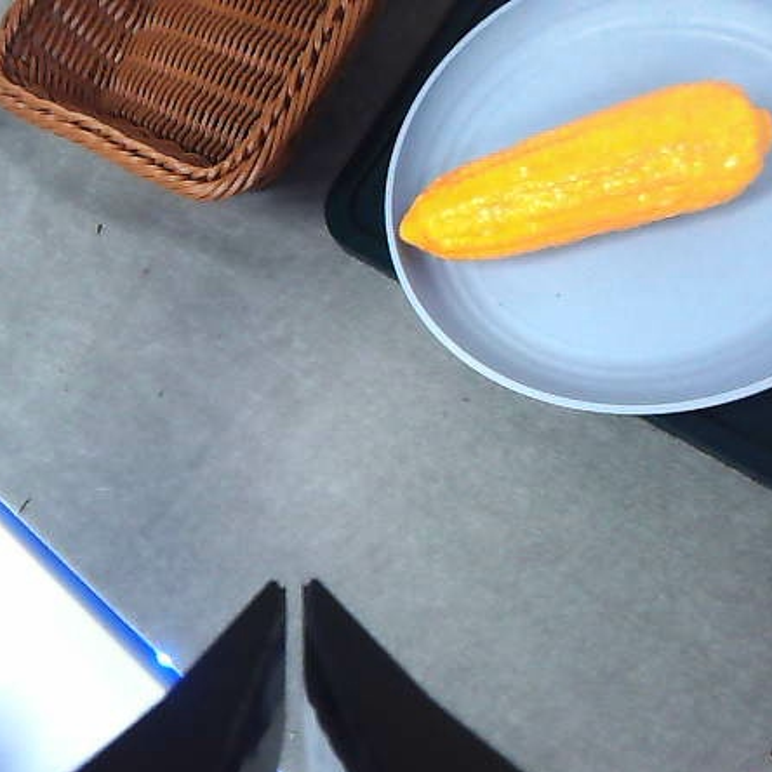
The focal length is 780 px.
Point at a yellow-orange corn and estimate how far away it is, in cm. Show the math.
Pixel: (668, 152)
Endpoints: (572, 122), (600, 231)
Size in the image = √((600 - 572)² + (231 - 122)²) = 113 px
Actual size ≈ 4.3 cm
Depth = focal length · actual size / size in the image = 780 · 4.3 / 113 = 29.7 cm
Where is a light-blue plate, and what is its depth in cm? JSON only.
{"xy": [696, 312], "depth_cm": 30.6}
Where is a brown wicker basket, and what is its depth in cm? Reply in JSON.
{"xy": [193, 94], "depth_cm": 42.9}
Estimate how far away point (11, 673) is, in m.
0.39
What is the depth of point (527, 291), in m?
0.33
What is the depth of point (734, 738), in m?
0.27
